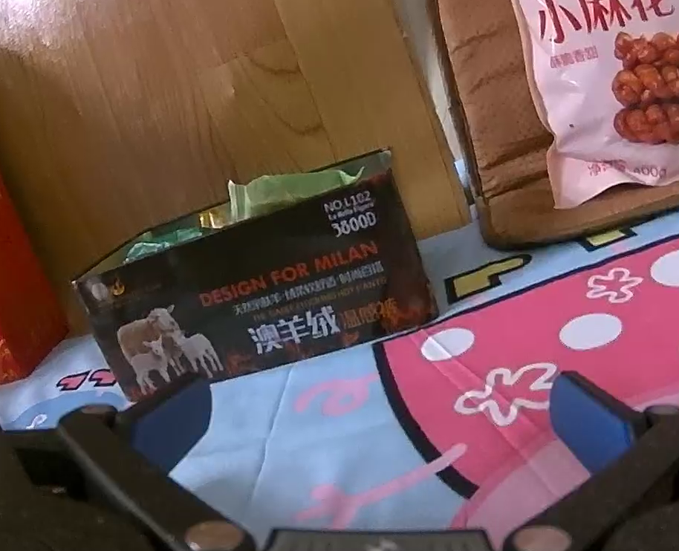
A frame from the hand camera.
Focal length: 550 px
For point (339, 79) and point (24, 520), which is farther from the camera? point (339, 79)
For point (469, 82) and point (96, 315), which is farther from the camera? point (469, 82)
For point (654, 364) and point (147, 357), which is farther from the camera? point (147, 357)
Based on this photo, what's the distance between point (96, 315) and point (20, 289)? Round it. 23 centimetres
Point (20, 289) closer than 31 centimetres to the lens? no
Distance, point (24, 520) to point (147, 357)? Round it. 26 centimetres
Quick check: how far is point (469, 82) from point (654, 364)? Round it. 29 centimetres
